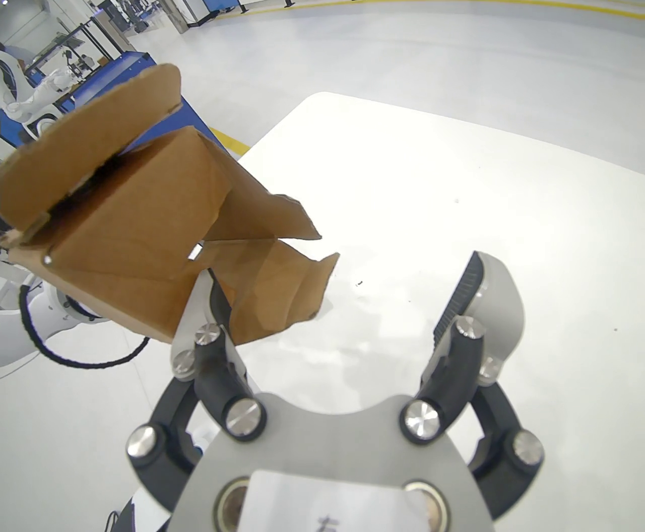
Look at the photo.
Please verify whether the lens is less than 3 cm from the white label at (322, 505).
no
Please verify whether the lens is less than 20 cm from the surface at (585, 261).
no
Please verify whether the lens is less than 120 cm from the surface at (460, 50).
no
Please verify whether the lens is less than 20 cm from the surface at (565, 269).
no
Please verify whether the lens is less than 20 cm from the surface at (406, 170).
no
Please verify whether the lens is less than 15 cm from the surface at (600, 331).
no
